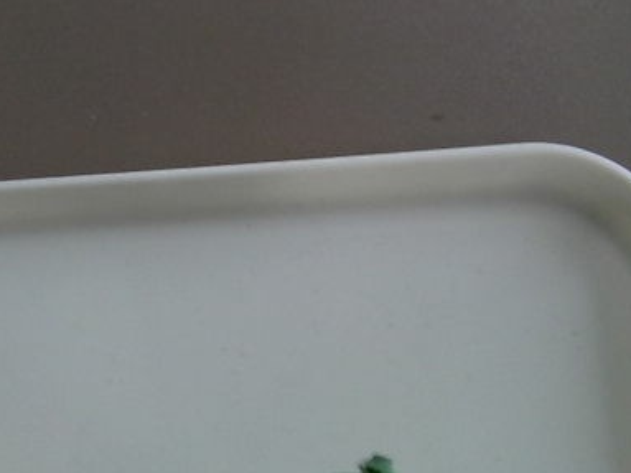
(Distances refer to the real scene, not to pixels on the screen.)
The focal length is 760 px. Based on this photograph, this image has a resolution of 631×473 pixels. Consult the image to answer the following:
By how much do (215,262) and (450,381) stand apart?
0.063 m

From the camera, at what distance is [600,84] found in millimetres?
190

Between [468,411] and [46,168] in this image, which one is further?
[46,168]

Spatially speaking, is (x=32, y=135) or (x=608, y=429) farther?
(x=32, y=135)

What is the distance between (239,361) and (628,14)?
12.8cm

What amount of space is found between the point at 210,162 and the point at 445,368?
7.8 cm

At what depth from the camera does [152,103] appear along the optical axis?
0.198 m

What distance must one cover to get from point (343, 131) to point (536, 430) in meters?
0.085

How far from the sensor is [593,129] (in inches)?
7.42

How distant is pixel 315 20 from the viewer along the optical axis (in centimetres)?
19.9

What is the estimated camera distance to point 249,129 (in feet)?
0.640

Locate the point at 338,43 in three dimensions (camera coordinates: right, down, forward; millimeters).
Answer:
(6, -49, 197)

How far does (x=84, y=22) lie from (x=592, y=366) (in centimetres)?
15.5

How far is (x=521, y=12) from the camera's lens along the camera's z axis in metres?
0.195

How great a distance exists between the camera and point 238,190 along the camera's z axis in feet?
0.607

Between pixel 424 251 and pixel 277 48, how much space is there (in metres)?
0.065

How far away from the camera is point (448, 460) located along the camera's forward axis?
0.573 feet

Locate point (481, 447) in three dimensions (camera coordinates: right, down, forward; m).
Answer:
(0.038, 0.048, 0.175)

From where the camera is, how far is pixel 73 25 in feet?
0.670

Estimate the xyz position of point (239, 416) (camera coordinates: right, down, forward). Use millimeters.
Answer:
(-18, 43, 180)
